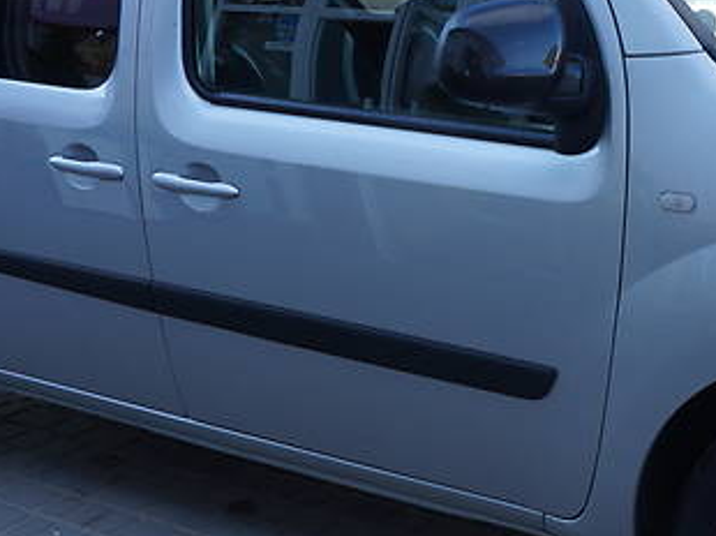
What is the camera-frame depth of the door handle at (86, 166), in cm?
270.0
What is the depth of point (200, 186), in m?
2.535
